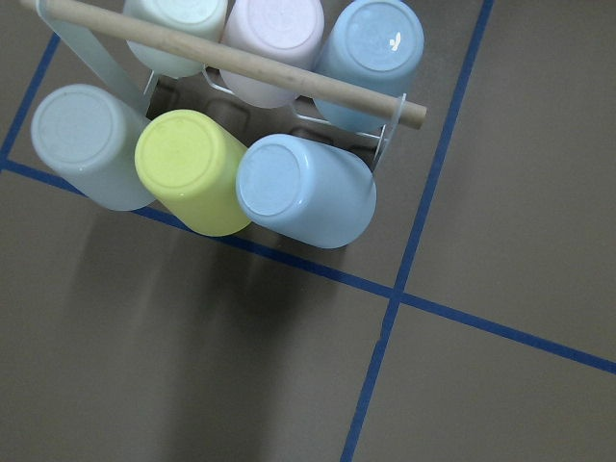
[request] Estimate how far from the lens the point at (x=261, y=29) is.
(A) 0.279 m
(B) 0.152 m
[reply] A
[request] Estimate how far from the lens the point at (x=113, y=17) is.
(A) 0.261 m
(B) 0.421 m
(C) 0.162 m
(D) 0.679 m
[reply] A
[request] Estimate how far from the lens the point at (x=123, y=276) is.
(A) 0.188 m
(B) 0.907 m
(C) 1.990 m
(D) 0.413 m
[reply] D
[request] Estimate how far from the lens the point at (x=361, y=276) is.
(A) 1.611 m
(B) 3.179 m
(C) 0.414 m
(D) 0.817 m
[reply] C
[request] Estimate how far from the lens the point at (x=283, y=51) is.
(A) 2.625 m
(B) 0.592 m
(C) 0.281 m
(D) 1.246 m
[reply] C
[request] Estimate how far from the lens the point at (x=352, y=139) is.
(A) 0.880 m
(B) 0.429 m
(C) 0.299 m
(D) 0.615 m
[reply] B
